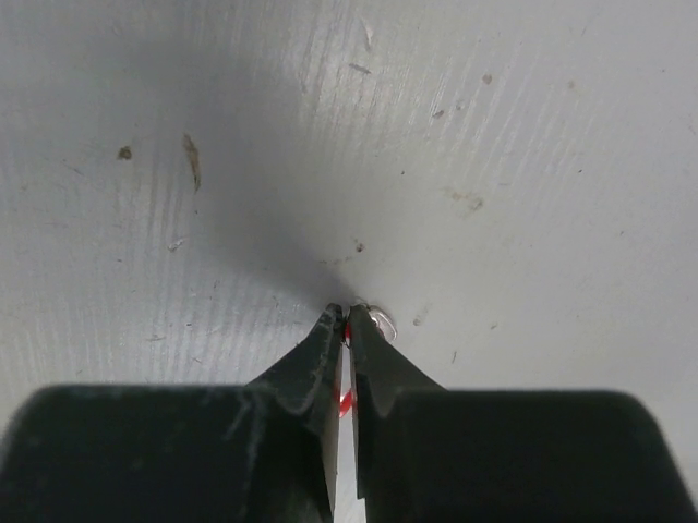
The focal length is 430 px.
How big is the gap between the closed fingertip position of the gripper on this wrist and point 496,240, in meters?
0.060

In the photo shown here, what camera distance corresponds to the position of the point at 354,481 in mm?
209

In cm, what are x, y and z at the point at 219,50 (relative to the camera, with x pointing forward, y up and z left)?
(10.1, 5.2, 3.2)

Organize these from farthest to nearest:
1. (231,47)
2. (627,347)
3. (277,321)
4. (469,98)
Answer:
(627,347)
(277,321)
(469,98)
(231,47)

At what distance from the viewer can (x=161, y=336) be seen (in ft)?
0.453

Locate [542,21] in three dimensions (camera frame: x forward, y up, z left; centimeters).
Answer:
(11.7, 6.8, -5.4)

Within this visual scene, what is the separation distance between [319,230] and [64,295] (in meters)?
0.077

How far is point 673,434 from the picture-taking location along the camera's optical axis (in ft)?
0.888

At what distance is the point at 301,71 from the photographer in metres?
0.108

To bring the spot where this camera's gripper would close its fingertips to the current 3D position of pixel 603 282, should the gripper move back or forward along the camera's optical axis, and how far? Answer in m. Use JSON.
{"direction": "forward", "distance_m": 0.030}

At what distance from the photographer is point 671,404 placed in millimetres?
250

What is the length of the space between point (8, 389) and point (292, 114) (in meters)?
0.125

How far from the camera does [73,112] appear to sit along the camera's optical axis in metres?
0.100

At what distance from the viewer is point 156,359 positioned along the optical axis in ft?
0.466

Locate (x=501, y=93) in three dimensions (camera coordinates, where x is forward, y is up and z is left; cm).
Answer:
(12.5, 5.1, -4.5)

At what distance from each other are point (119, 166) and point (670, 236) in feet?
0.671

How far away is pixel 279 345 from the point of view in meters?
0.152

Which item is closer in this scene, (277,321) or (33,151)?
(33,151)

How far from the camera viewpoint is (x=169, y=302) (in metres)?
0.133

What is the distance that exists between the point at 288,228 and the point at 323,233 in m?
0.011

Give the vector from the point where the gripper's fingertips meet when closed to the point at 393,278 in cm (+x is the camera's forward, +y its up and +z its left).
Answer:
(0.0, 1.3, -1.6)

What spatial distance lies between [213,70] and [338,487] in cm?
19.2

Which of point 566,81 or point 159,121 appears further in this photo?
point 566,81

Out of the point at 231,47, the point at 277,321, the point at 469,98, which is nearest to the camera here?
the point at 231,47

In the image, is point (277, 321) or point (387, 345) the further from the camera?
point (277, 321)

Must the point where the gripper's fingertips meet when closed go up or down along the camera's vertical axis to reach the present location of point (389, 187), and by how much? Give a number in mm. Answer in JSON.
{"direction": "up", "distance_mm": 41}

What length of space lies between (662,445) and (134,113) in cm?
11.7
